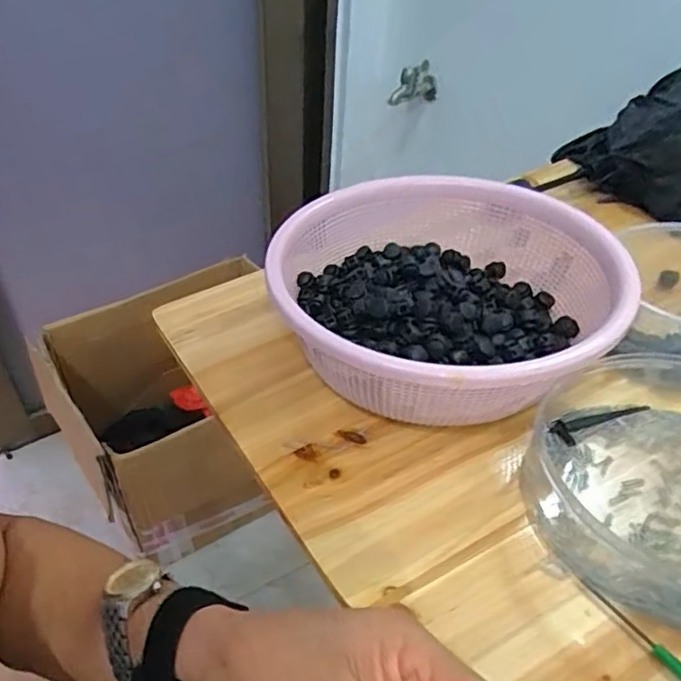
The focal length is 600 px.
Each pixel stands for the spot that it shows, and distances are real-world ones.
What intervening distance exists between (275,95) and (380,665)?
1.401 m

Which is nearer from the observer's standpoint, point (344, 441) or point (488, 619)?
point (488, 619)

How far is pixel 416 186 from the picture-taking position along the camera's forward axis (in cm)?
61.1

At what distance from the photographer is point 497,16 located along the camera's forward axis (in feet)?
3.780

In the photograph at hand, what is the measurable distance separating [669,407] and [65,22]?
0.713m

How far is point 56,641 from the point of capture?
283 mm

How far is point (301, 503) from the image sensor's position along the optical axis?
1.473 ft

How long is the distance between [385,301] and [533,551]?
8.36 inches

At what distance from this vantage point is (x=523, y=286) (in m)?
0.594

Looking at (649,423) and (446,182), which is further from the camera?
(446,182)

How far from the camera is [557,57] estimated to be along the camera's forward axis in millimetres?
1264

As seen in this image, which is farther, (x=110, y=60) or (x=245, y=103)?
(x=245, y=103)

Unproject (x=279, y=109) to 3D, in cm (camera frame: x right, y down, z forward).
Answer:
(-16.0, -54.4, 146.4)

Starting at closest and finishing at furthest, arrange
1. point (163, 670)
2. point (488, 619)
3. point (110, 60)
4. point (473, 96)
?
point (163, 670)
point (488, 619)
point (110, 60)
point (473, 96)

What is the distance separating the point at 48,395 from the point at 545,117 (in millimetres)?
1194

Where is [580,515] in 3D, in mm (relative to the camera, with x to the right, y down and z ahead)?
(161, 124, 450)

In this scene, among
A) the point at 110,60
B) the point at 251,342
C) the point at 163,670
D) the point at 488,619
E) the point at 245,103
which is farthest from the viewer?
the point at 245,103

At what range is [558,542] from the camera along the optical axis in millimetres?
435

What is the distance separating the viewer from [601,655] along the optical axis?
14.98 inches

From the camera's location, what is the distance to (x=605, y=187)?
2.632 ft

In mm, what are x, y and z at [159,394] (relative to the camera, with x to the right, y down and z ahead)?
(-450, 134, 1413)

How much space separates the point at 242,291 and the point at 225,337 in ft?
0.235

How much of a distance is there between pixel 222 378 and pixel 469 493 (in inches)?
9.18
